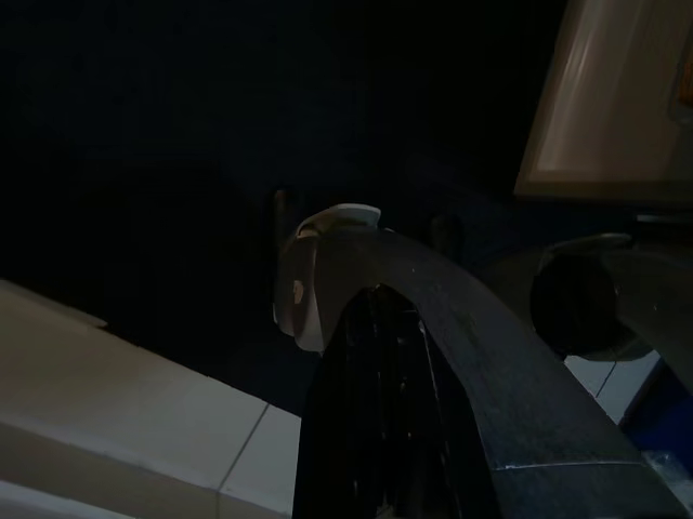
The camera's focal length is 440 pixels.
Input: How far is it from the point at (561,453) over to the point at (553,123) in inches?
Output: About 21.8 inches.
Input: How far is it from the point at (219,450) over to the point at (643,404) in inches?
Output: About 31.5 inches.
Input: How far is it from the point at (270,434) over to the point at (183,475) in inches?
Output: About 5.5 inches.
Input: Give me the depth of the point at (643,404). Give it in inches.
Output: About 33.6 inches.
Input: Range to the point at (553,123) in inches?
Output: About 22.2 inches.
